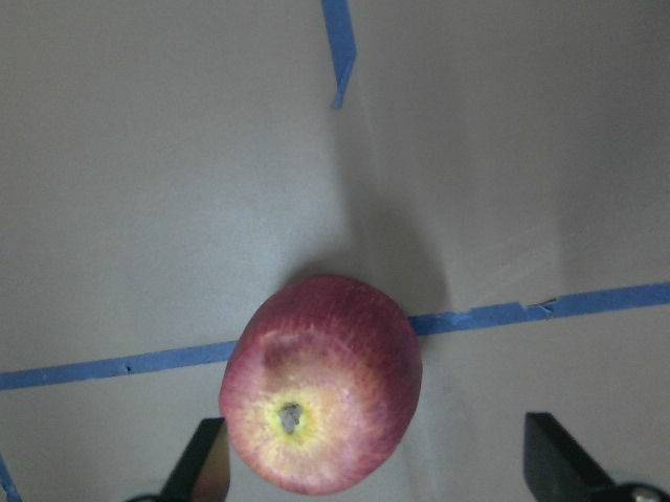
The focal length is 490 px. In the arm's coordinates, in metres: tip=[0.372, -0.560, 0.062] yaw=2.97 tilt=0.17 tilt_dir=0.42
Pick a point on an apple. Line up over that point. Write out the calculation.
Apple: at (321, 384)
Where the gripper would land: (373, 421)
Error right in the image ≈ -0.018 m
Error up in the image ≈ 0.012 m
Image right, in the arm's axes = (cos(yaw), sin(yaw)) = (cos(2.97), sin(2.97)) = (-0.985, 0.171)
Image up, in the arm's axes = (-sin(yaw), cos(yaw)) = (-0.171, -0.985)
Move = error right · image right + error up · image up = -0.018 · (-0.985, 0.171) + 0.012 · (-0.171, -0.985) = (0.016, -0.015) m
Goal = tip + move = (0.372, -0.560) + (0.016, -0.015) = (0.388, -0.575) m
Distance to move = √(0.016² + (-0.015)²) = 0.022 m
Lined up to begin with (within 0.02 m)? 0.022 ≥ 0.02, so no
